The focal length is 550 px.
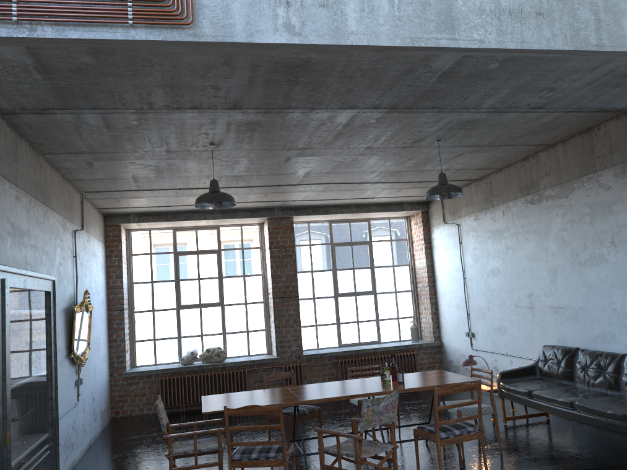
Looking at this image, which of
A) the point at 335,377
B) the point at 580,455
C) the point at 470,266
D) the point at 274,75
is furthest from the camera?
the point at 335,377

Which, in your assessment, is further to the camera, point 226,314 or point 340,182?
point 226,314

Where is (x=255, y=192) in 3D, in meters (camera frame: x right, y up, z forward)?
(-1.03, 0.75, 9.76)

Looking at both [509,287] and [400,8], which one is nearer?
[400,8]

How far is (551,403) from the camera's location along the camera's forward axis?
259 inches

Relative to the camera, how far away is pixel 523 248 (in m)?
8.73

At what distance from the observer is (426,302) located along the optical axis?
40.1 feet

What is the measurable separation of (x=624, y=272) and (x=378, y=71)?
15.7 feet

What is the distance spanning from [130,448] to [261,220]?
209 inches

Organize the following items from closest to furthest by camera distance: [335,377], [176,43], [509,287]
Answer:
[176,43] → [509,287] → [335,377]

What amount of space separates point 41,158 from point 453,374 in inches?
221

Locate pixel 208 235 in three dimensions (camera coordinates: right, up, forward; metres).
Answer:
(-2.30, 0.00, 11.98)

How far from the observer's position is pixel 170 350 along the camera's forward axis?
11.5 m

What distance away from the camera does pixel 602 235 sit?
23.1 ft

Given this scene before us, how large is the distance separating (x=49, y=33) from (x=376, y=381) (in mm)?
5210

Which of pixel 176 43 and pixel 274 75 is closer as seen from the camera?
pixel 176 43

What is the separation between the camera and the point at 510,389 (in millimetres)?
7405

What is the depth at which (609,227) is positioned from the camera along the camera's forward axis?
22.6ft

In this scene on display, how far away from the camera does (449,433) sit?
218 inches

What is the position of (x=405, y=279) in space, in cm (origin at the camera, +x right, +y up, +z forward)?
(214, -104, 1276)

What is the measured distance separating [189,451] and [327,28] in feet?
14.8

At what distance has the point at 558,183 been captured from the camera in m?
7.82

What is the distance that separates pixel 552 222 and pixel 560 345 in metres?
1.78
